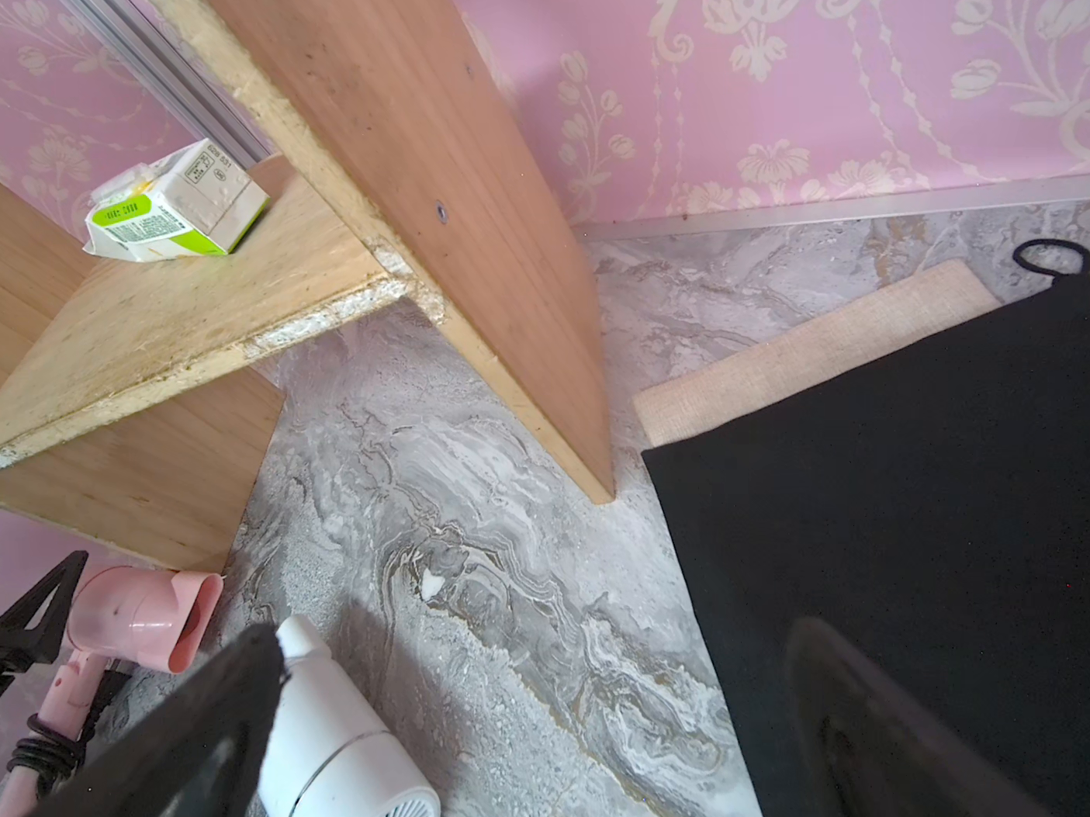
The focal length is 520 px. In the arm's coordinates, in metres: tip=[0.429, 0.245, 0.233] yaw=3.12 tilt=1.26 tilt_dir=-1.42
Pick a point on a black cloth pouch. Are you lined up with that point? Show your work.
Black cloth pouch: pixel (1004, 501)
Where the gripper would land if lowered vertically: (747, 793)
Error right in the picture: about 0.139 m
Error up in the picture: about 0.090 m
Picture right, in the arm's axes = (cos(yaw), sin(yaw)) = (cos(3.12), sin(3.12)) = (-1.000, 0.022)
Picture up, in the arm's axes = (-sin(yaw), cos(yaw)) = (-0.022, -1.000)
Move = error right * picture right + error up * picture up = 0.139 * (-1.000, 0.022) + 0.090 * (-0.022, -1.000) = (-0.141, -0.087) m
Target = tip + move = (0.429, 0.245) + (-0.141, -0.087) = (0.288, 0.158) m
Length of the move = sqrt((-0.141)^2 + (-0.087)^2) = 0.166 m
Lined up (within 0.02 m)? 0.166 >= 0.02, so no
